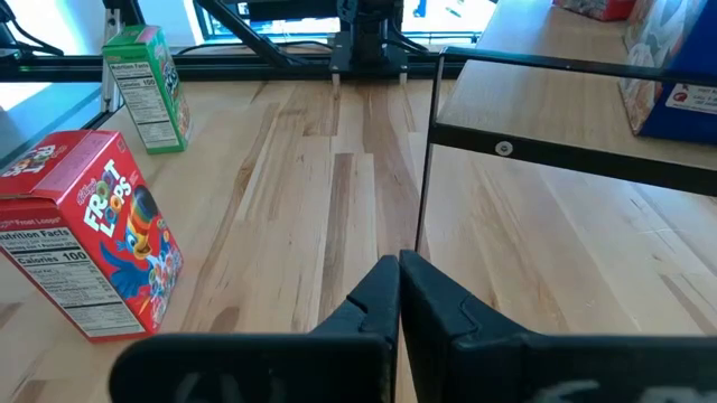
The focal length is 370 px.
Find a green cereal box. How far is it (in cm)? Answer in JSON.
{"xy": [138, 56], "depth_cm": 35.4}
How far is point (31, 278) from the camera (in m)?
0.198
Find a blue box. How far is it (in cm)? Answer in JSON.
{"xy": [670, 38], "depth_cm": 15.3}
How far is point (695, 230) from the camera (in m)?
0.323
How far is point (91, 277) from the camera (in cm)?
20.2
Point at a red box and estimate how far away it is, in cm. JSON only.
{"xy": [87, 242], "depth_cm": 18.9}
